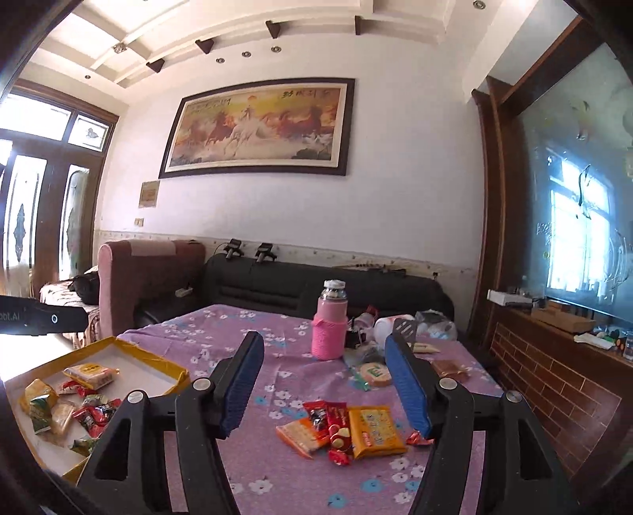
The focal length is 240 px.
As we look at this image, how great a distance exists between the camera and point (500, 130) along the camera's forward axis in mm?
1146

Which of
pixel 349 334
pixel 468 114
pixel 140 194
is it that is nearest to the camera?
pixel 349 334

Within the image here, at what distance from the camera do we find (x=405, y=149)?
5.624 feet

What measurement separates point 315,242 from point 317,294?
0.463 metres

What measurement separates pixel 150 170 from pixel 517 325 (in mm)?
3395

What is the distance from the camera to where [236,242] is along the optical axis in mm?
1851

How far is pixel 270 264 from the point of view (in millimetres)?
1755

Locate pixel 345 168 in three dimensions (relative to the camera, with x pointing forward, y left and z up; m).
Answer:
(1.790, -0.182, 0.813)

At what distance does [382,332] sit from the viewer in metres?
0.657

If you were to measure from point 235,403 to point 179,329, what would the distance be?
0.628 m

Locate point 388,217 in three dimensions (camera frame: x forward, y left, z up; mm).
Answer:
(1786, -504, 419)

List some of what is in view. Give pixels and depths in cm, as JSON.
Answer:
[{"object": "pink flask", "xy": [330, 329], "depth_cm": 53.9}, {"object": "round wrapped biscuit", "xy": [374, 374], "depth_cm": 47.6}, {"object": "orange biscuit pack", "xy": [374, 429], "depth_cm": 28.7}, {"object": "wafer pack", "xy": [301, 433], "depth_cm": 27.9}, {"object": "brown packet", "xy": [449, 369], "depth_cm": 46.8}, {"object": "white bottle", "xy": [385, 327], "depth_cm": 64.7}]

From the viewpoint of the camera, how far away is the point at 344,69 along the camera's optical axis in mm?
1706

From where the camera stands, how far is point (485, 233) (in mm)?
1439

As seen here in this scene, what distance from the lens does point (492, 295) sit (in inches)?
46.64

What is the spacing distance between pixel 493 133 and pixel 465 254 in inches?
40.59

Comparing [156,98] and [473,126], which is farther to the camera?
[156,98]

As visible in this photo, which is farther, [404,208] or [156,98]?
[156,98]
